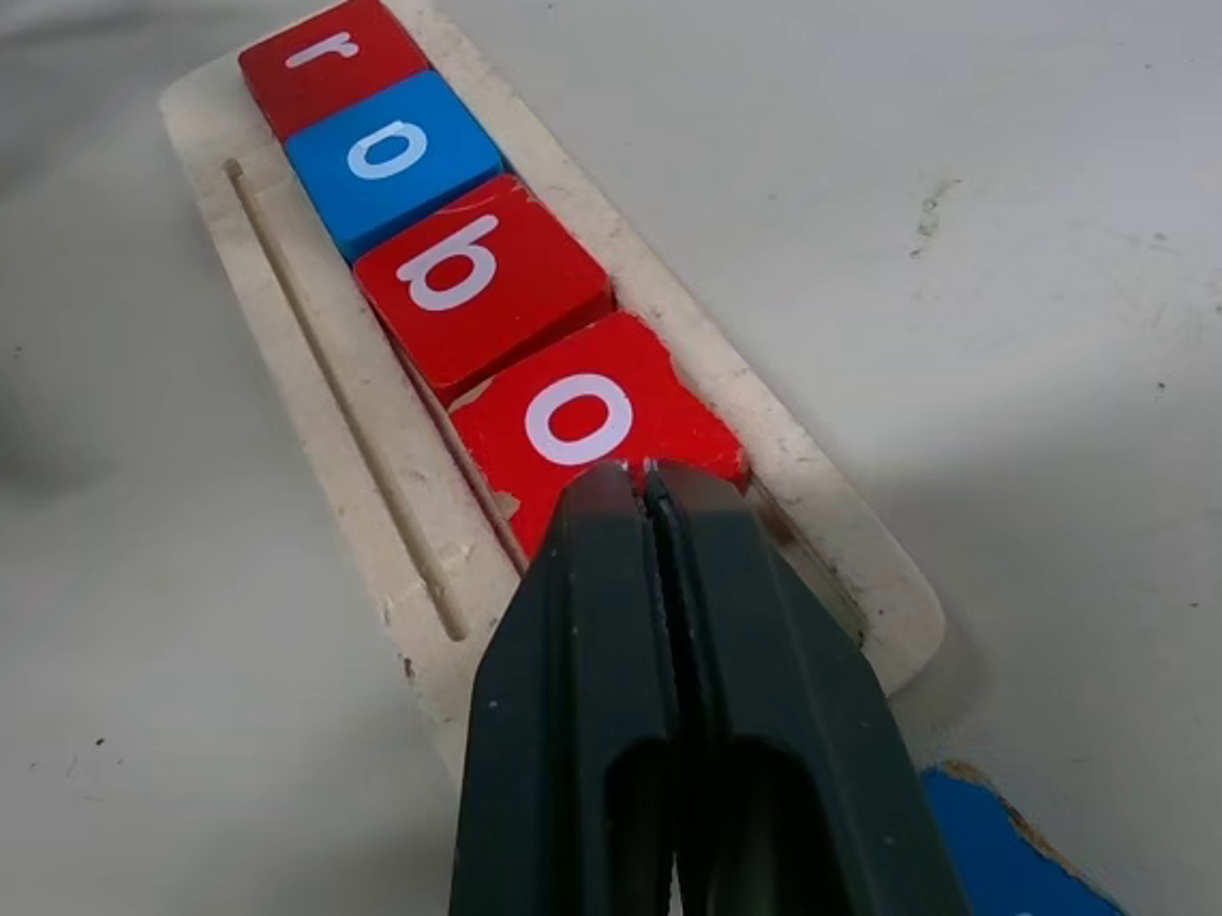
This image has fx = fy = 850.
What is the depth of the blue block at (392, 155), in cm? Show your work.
True size ≈ 3.0 cm
Edge pixels: (316, 202), (468, 110)
Apparent size = √((468 − 316)² + (202 − 110)²) = 178 px
Distance from the camera = focal length × true size / apparent size = 850 × 3.0 / 178 = 14.3 cm
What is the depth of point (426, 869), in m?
0.10
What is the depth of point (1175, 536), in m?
0.10
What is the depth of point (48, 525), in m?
0.13
